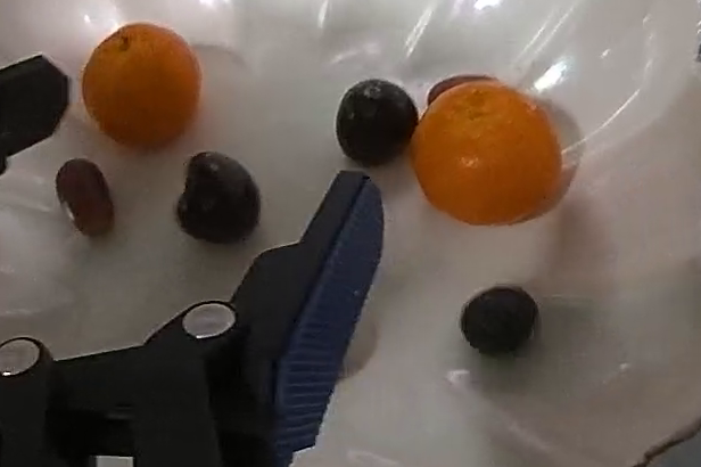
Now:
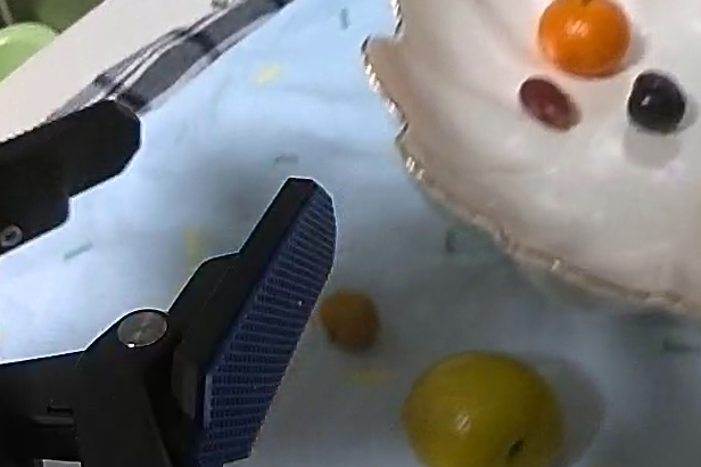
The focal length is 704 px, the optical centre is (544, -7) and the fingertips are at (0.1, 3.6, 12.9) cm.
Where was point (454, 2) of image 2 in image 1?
out of view
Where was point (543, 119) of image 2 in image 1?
[80, 226]
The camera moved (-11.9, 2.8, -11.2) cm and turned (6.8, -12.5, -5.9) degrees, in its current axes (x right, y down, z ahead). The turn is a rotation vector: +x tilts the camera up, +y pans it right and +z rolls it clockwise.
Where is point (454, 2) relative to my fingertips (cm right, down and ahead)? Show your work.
In image 1: out of view, so can't triangulate
Estimated depth ≈ 34.6 cm
Right of the camera = (x - centre x) × depth / focal length = (454 - 544) × 34.6 / 704 = -4.4 cm
Down from the camera = (y - centre y) × depth / focal length = (2 - (-7)) × 34.6 / 704 = 0.4 cm
Offset = (right, down, depth) - fingertips = (-4.4, 0.4, 34.6) - (0.1, 3.6, 12.9) = (-4.5, -3.2, 21.7) cm
If I closed now, would that point be between the fingertips? no
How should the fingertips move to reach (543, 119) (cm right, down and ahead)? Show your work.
In image 1: (80, 226)
Lens distortion: too large to triangulate
Estimated depth ≈ 32.3 cm
Right of the camera = (x - centre x) × depth / focal length = (543 - 544) × 32.3 / 704 = 0.0 cm
Down from the camera = (y - centre y) × depth / focal length = (119 - (-7)) × 32.3 / 704 = 5.8 cm
Offset = (right, down, depth) - fingertips = (0.0, 5.8, 32.3) - (0.1, 3.6, 12.9) = (-0.1, 2.2, 19.4) cm
If I closed now, would that point be between the fingertips? no
